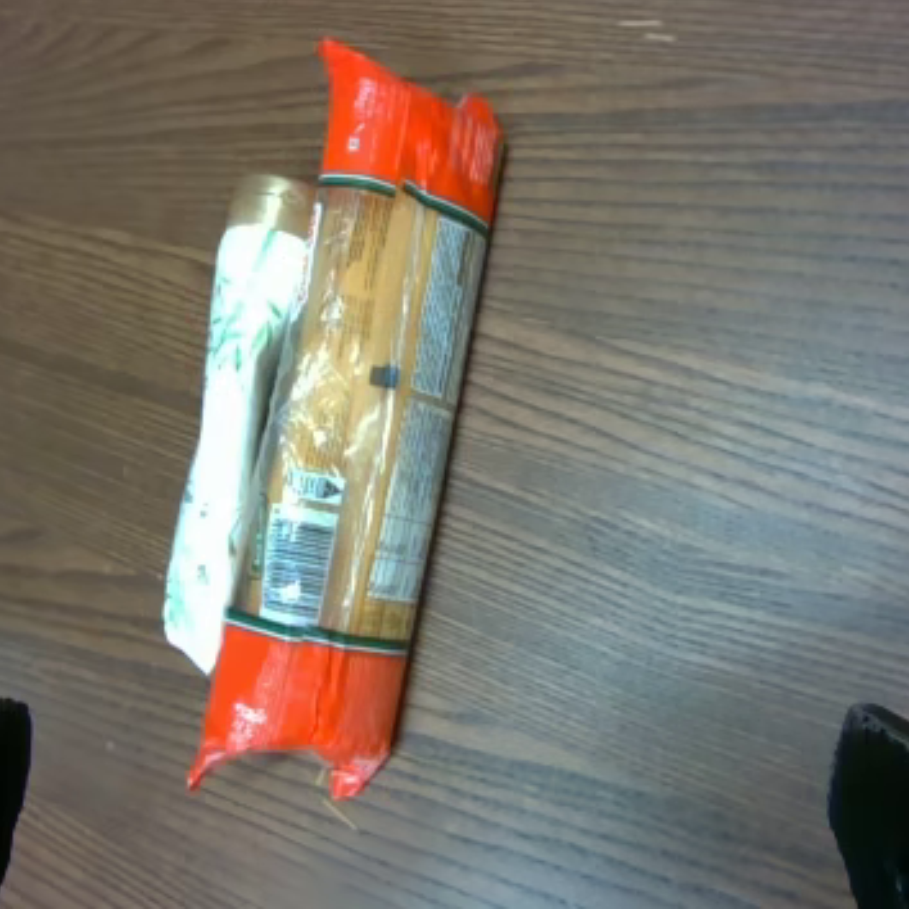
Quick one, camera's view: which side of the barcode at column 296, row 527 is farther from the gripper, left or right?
left
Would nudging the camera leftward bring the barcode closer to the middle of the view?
yes
